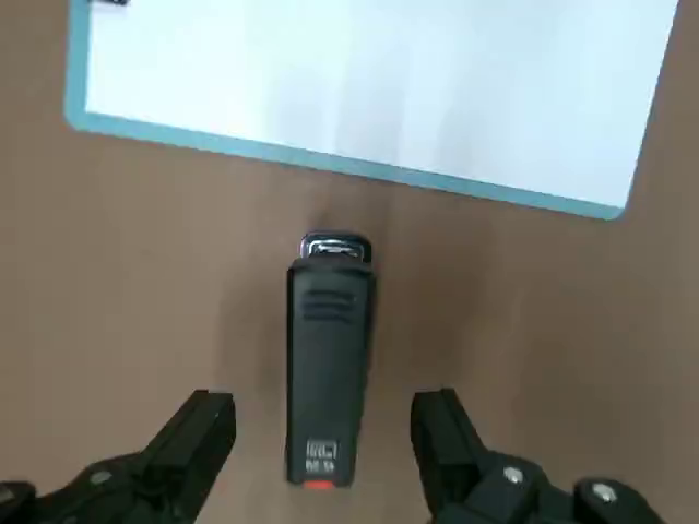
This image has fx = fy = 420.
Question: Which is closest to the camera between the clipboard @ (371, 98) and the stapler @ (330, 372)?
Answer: the stapler

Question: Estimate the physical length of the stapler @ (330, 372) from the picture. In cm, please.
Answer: 12.7 cm

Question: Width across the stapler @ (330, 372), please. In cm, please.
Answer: 3.6 cm

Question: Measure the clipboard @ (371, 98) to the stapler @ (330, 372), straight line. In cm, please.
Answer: 14.2 cm

